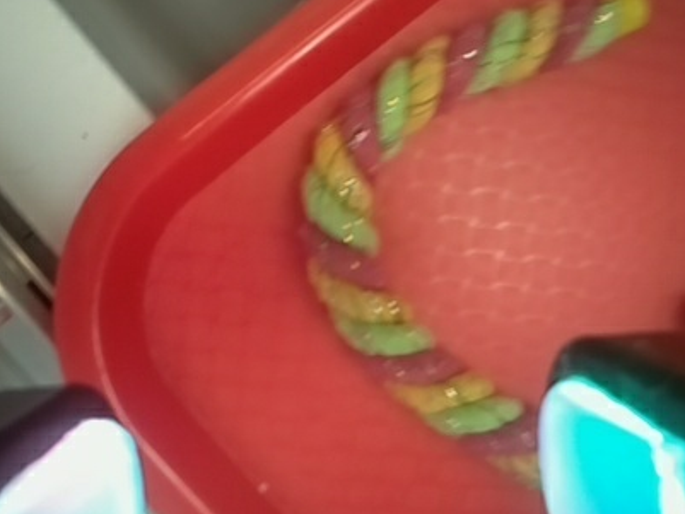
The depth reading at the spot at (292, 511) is 15.2 centimetres.
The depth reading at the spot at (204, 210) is 13.9 centimetres.
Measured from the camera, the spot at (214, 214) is 14.0 centimetres away.
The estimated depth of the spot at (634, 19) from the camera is 13.7 centimetres.
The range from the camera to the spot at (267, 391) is 14.7 centimetres.
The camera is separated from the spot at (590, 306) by 15.3 centimetres.
